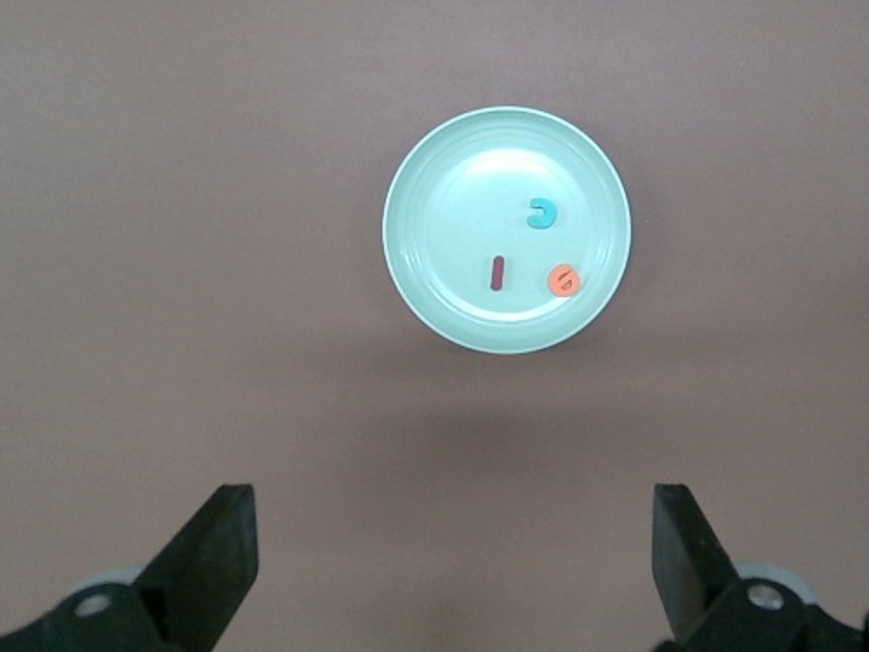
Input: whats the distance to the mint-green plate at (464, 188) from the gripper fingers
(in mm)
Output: 403 millimetres, roughly.
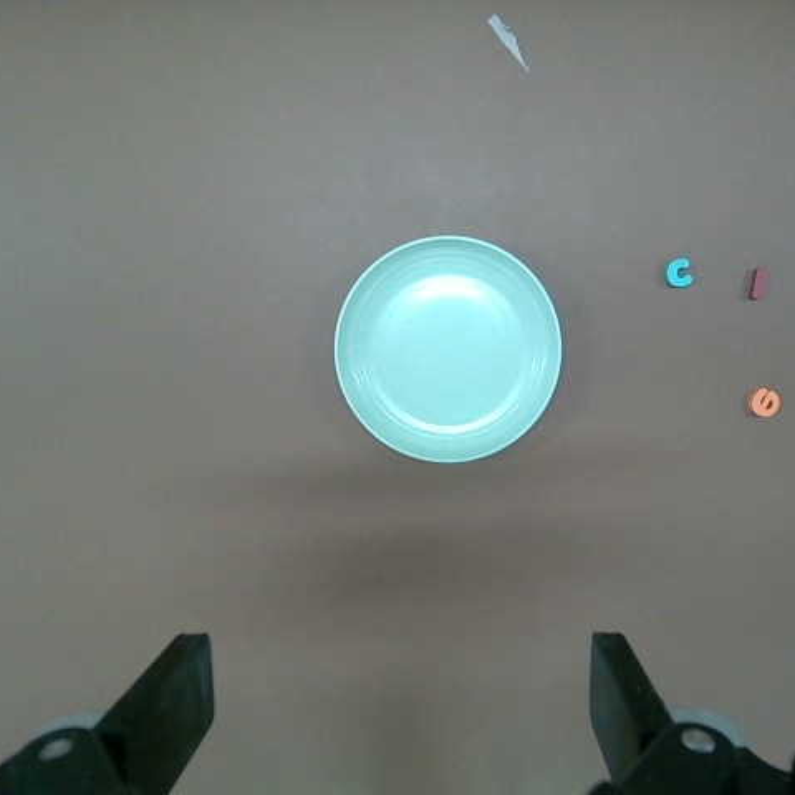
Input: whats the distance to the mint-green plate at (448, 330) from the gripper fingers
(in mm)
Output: 430 millimetres, roughly.
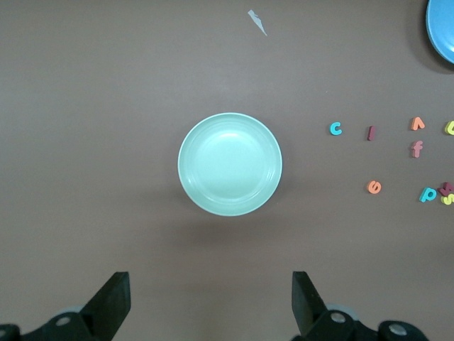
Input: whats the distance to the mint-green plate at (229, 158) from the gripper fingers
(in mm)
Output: 385 millimetres, roughly.
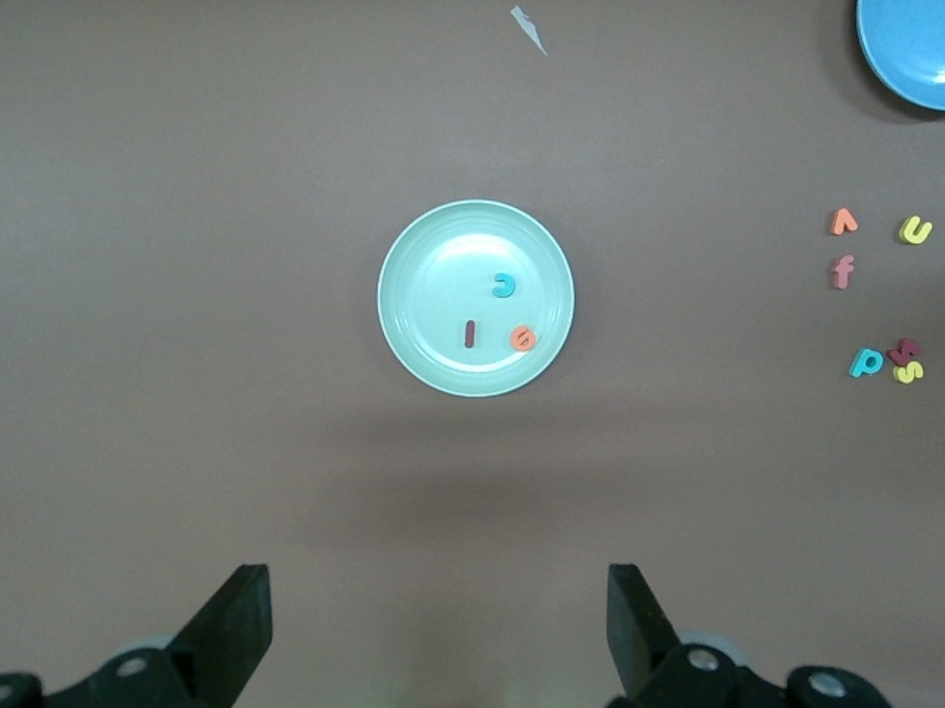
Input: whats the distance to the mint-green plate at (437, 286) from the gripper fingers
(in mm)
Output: 450 millimetres, roughly.
